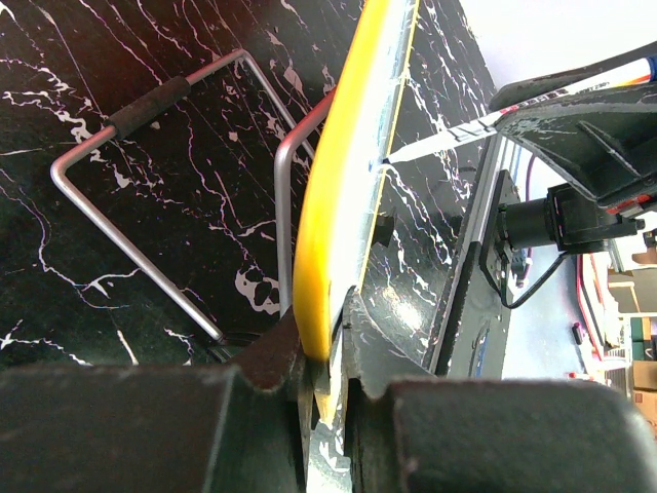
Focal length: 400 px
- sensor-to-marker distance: 18.3 cm
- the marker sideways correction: 14.3 cm right
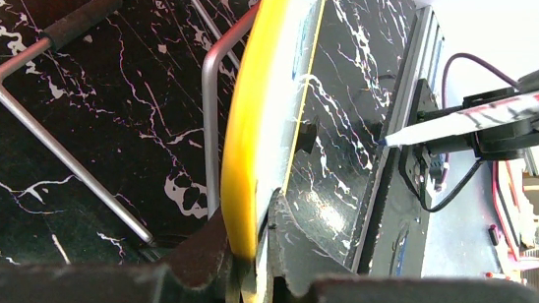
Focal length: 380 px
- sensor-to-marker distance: 15.3 cm
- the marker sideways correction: 10.4 cm right
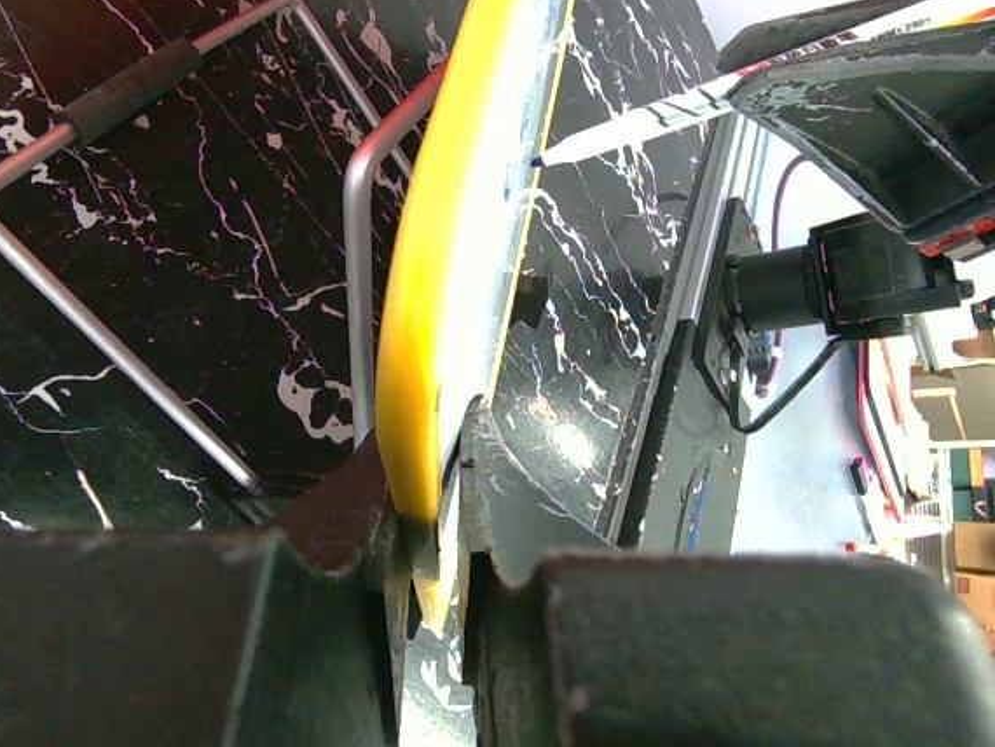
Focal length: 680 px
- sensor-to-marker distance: 17.8 cm
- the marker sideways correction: 14.1 cm right
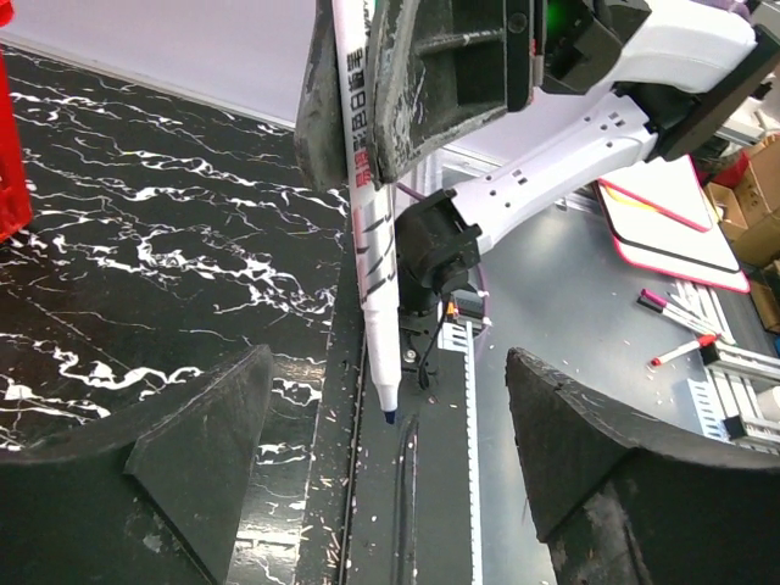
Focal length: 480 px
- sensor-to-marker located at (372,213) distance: 11.3 cm
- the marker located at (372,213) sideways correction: 0.3 cm left
